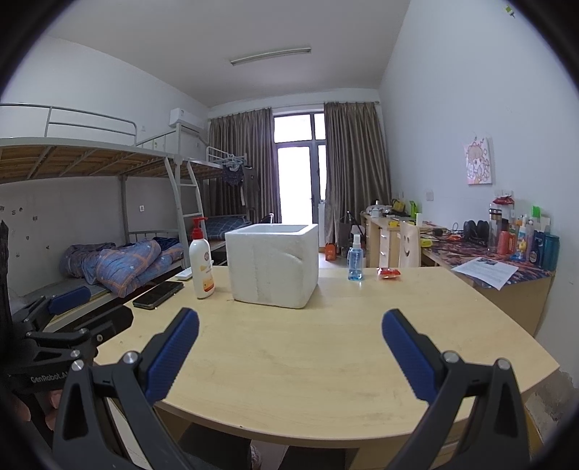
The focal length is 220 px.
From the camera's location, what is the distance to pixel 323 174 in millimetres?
3832

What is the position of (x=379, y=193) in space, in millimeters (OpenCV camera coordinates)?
(1526, -894, 3505)

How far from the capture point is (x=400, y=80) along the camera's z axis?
2.043 m

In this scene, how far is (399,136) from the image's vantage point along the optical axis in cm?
261.9

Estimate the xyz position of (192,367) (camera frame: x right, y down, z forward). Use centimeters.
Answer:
(-14.4, 17.9, 27.0)

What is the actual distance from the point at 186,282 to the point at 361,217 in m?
3.294

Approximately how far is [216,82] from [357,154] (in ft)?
9.077

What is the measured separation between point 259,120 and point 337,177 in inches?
71.64

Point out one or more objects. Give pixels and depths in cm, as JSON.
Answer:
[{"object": "small red soft packet", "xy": [389, 273], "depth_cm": 57.8}, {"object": "white pump bottle", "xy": [201, 262], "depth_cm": 50.3}, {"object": "blue spray bottle", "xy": [355, 258], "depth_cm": 59.5}, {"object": "black phone", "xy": [158, 289], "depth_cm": 53.1}, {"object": "white foam box", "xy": [273, 265], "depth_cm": 45.0}, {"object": "light wooden table", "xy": [308, 362], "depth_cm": 29.1}]

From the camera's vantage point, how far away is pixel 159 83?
233.0 cm

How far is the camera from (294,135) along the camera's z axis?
12.461 feet

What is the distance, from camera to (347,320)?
40.0 cm

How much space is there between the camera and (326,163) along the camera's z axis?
142.67 inches

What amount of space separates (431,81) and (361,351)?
2.310m

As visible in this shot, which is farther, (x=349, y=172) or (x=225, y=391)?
(x=349, y=172)

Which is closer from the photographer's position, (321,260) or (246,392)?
(246,392)

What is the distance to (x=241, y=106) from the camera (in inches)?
144.87

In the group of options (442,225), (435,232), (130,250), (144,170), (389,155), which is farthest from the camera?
(389,155)
